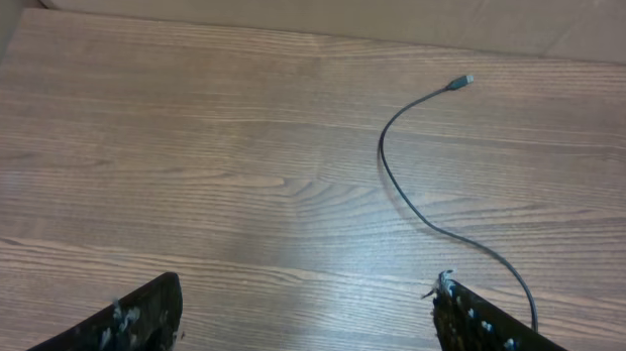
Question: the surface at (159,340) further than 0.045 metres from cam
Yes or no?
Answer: yes

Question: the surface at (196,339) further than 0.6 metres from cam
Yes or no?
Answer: no

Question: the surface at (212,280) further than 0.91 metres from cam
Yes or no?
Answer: no

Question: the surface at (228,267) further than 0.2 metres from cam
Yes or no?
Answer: yes

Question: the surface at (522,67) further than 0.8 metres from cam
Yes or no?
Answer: no

